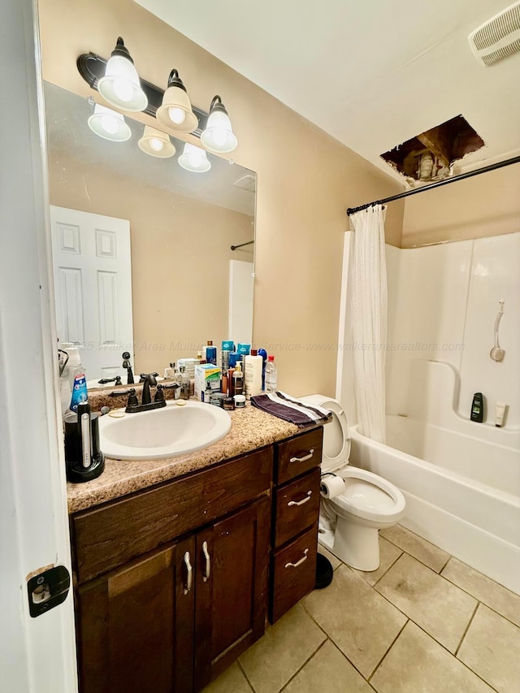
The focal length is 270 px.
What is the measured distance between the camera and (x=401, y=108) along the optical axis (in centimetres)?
149

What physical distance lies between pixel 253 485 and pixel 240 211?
4.08 feet

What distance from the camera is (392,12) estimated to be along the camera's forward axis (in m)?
1.05

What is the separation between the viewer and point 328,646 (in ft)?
3.60

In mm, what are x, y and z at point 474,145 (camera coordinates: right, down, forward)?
(1420, -1331, 1816)

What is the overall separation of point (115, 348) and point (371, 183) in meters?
2.07

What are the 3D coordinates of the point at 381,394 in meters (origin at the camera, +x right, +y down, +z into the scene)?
(0.83, 0.33, 1.88)

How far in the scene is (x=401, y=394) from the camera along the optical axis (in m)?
2.42

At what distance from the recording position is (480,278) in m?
2.01

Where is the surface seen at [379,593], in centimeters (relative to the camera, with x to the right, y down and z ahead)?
(57, 118, 131)

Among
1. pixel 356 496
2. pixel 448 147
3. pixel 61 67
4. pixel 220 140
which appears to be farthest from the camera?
pixel 448 147

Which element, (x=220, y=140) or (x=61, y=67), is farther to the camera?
(x=220, y=140)

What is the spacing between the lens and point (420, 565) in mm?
1466

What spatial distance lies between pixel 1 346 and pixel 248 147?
1475 mm

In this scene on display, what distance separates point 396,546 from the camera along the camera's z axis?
1592 mm

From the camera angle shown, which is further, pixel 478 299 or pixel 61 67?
pixel 478 299

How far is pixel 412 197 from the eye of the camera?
2.37 metres

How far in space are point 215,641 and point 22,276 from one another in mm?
1178

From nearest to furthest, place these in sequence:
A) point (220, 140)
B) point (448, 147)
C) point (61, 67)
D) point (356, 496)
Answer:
point (61, 67) < point (220, 140) < point (356, 496) < point (448, 147)

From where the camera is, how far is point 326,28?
3.63 feet

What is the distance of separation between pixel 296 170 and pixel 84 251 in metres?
1.21

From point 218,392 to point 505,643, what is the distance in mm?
1563

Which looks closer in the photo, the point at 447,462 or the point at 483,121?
the point at 483,121
